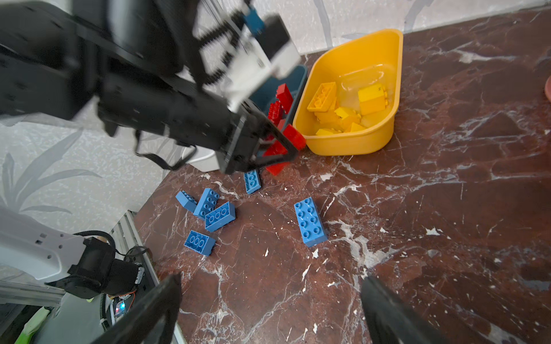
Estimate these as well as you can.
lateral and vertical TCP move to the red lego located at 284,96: Right by 0.042 m / up by 0.036 m
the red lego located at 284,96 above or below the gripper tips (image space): Above
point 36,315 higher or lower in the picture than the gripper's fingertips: Lower
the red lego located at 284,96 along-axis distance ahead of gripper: 0.407 m
